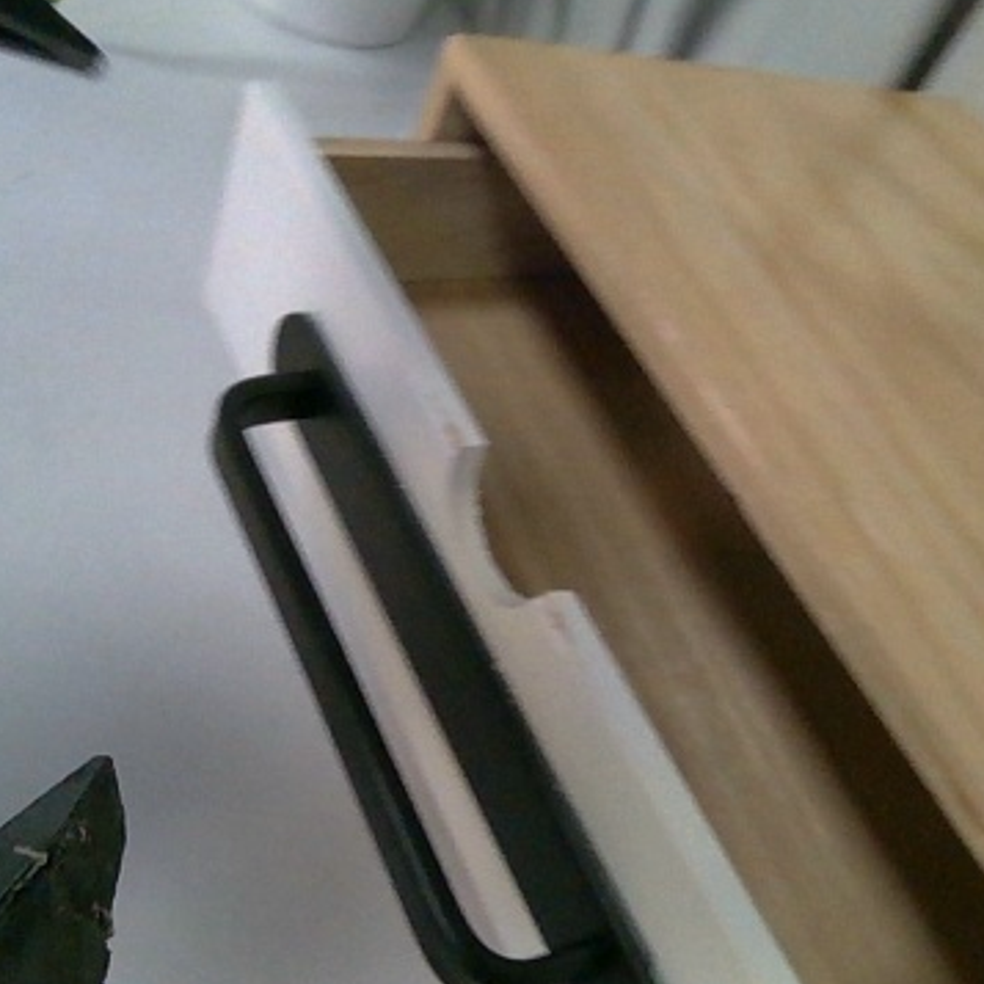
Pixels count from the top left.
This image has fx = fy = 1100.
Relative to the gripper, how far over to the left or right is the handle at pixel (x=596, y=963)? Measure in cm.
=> 1.8 centimeters right
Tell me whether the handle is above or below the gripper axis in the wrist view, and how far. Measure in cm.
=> 11.1 centimeters down
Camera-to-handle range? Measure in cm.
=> 21.7 centimeters
